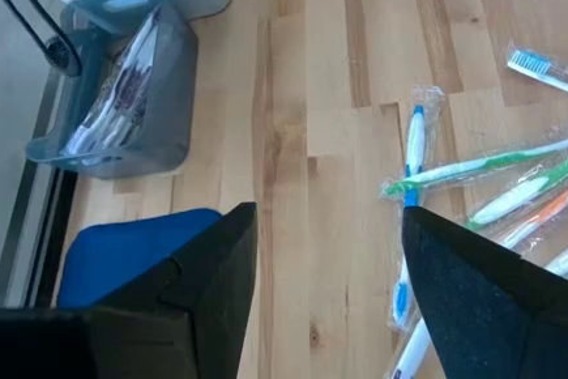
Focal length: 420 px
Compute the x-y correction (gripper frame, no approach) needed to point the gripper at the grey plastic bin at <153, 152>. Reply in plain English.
To line the gripper up with the grey plastic bin at <153, 152> in its own frame, it should move 14.3 centimetres to the left and 8.6 centimetres down.
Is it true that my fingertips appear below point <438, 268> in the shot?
No.
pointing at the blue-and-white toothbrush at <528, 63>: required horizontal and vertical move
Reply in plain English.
18.9 centimetres to the right and 0.1 centimetres up to line up with the blue-and-white toothbrush at <528, 63>.
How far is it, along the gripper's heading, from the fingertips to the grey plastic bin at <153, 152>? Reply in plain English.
Still 27.9 centimetres.
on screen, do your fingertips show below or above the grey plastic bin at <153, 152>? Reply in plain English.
The fingertips appear below the grey plastic bin at <153, 152> in the photo.
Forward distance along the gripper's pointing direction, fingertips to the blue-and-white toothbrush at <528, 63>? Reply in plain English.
Estimated 26.3 centimetres.
